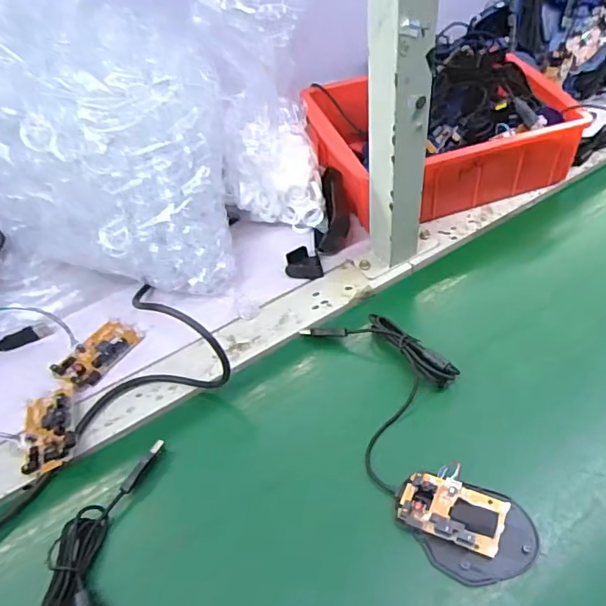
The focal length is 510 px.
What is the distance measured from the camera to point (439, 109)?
641 mm

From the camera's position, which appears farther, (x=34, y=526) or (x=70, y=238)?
(x=70, y=238)

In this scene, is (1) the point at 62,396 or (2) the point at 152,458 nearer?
(2) the point at 152,458

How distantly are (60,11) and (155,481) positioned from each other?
14.62 inches

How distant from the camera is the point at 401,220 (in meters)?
0.53

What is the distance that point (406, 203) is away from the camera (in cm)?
51.6

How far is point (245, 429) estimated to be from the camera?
45.5cm

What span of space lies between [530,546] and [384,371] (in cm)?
19.7

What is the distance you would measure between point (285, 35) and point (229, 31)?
55 mm

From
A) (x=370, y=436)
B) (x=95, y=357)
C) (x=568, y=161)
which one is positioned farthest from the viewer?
(x=568, y=161)

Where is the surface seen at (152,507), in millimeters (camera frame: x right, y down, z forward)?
(-120, 169, 421)

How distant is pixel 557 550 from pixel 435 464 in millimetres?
115

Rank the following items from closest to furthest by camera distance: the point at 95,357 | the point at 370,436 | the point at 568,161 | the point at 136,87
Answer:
the point at 370,436 → the point at 136,87 → the point at 95,357 → the point at 568,161

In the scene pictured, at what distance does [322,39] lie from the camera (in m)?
0.66

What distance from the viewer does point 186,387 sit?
499 millimetres

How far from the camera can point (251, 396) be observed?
47.7 cm

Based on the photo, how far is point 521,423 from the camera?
0.41 m

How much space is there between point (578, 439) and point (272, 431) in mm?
265

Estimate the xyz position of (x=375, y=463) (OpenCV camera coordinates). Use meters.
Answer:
(0.062, 0.136, 0.410)

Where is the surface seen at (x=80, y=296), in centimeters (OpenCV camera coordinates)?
(-22.1, 0.0, 57.7)

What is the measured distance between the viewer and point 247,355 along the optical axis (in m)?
0.51

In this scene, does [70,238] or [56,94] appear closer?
[56,94]

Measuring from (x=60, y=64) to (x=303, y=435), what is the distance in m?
0.35
